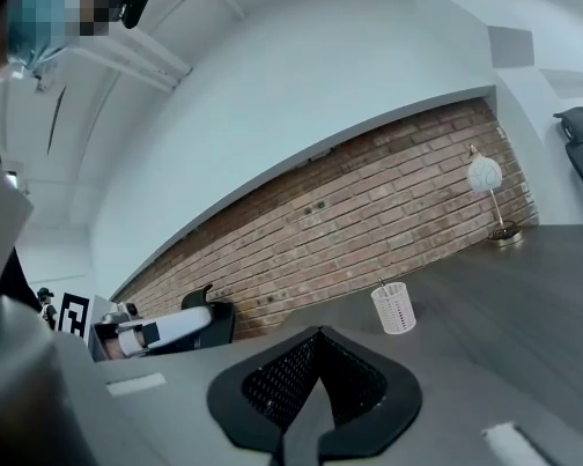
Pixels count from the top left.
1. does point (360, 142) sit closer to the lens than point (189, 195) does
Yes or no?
yes
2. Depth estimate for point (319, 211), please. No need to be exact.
about 825 mm
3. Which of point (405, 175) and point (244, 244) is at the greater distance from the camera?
point (244, 244)
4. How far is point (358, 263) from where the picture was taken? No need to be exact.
about 747 mm
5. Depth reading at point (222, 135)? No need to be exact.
about 913 mm
